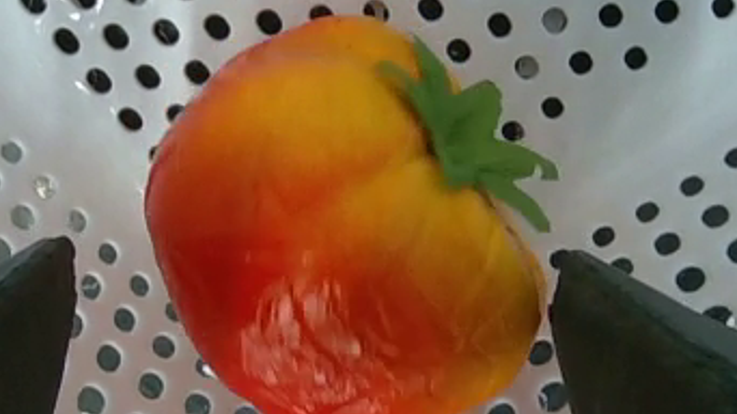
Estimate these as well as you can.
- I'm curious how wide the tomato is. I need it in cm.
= 6.5
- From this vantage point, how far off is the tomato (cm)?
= 13.3
